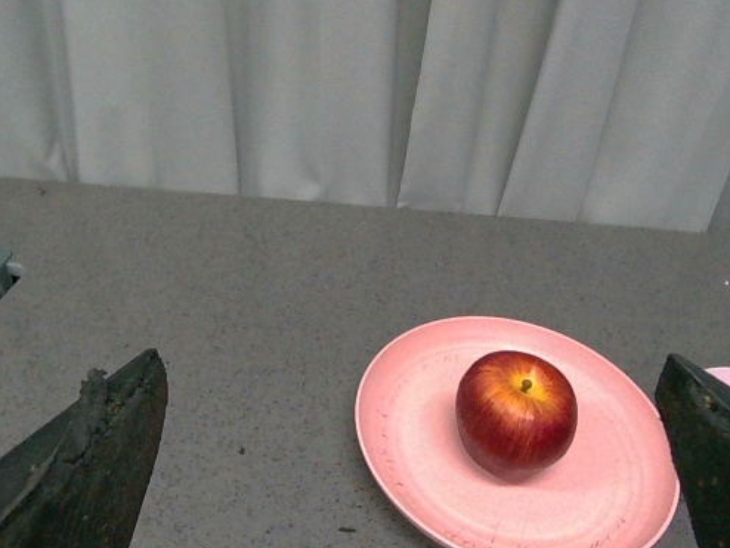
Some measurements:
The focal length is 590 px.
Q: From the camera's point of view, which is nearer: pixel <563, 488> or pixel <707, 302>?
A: Pixel <563, 488> is in front.
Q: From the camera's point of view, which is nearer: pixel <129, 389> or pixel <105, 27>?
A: Pixel <129, 389> is in front.
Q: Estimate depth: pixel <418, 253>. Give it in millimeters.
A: About 652 mm.
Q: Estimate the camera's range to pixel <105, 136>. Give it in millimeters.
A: I'd say 698 mm.
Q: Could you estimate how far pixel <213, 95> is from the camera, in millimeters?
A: Approximately 664 mm.
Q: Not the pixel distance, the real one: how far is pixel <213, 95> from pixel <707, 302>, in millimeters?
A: Around 583 mm, point to point.
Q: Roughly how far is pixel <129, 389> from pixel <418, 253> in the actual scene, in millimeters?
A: They're about 576 mm apart.
